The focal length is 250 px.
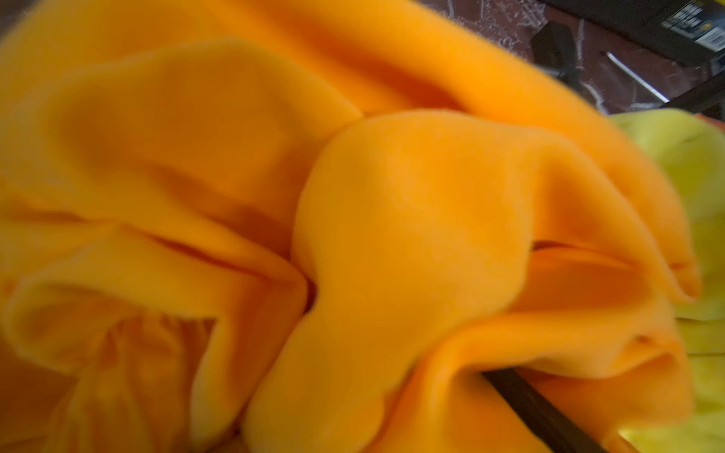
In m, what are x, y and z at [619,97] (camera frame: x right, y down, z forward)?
(0.321, -0.150, 0.315)

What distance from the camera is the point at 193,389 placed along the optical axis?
0.070 meters

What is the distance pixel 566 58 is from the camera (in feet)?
0.875

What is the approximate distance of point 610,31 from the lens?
344 mm

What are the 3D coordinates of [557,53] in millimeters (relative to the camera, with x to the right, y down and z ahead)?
(210, -173, 272)

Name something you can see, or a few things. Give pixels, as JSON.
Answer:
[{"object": "orange cloth", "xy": [392, 235]}]

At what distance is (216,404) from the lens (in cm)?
6.7

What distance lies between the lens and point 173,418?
0.228 feet

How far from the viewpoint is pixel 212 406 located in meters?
0.067

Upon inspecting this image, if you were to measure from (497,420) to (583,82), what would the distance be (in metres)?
0.395

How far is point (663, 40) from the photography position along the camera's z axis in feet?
1.111

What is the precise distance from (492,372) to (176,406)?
0.088m

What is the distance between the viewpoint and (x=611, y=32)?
1.132ft

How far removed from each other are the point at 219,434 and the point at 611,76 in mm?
493
